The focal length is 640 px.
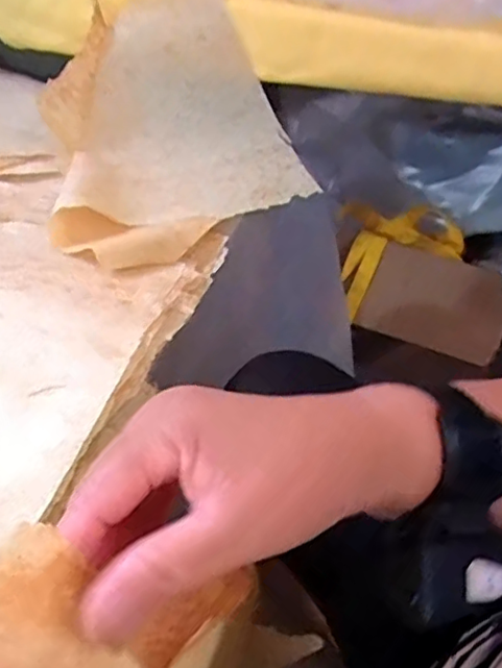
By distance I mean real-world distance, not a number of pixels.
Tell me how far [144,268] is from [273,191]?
0.162 m

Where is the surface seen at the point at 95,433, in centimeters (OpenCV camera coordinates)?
(-10.1, 6.5, 42.3)

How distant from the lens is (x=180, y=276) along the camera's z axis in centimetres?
52.2

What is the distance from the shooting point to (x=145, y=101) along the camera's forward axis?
0.619m

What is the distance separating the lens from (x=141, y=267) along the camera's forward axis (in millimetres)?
523

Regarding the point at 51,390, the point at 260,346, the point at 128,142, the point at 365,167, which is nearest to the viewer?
the point at 51,390

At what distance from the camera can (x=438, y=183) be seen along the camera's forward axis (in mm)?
946

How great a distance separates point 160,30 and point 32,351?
33.8cm

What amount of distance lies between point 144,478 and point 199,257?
0.327m

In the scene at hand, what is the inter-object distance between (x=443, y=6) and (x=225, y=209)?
274mm

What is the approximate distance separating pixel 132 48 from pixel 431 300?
489mm

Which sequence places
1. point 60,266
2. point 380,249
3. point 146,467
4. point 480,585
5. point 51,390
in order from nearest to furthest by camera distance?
point 146,467, point 480,585, point 51,390, point 60,266, point 380,249

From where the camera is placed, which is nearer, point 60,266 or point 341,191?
point 60,266

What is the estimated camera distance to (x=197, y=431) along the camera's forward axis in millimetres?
243

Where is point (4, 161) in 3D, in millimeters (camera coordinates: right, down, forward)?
(-234, -165, 619)

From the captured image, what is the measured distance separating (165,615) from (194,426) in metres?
0.072

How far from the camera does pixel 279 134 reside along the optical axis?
0.634 metres

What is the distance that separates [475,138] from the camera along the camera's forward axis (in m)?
0.928

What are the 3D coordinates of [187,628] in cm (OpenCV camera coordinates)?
(-2.4, 11.2, 24.5)

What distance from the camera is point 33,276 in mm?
506

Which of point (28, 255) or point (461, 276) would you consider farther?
point (461, 276)

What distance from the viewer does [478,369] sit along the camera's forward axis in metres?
0.862

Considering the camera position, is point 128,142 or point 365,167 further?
point 365,167
